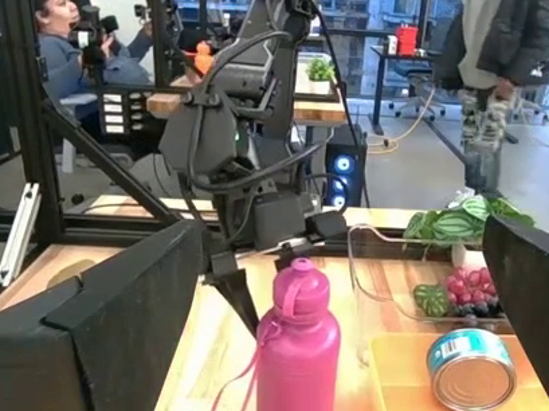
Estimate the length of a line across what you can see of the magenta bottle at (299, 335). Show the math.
Actual size ≈ 7.2 cm
Edge pixels: (258, 334), (340, 336)
Size in pixels = sqrt((340 - 258)^2 + (336 - 334)^2) = 82 px
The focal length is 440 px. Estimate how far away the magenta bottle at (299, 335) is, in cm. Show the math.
Distance from the camera = focal length * actual size / size in pixels = 440 * 7.2 / 82 = 38.6 cm
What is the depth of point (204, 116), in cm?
35.6
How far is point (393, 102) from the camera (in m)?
4.584
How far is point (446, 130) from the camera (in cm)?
454.1
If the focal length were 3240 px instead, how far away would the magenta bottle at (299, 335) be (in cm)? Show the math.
Distance from the camera = focal length * actual size / size in pixels = 3240 * 7.2 / 82 = 284.5 cm
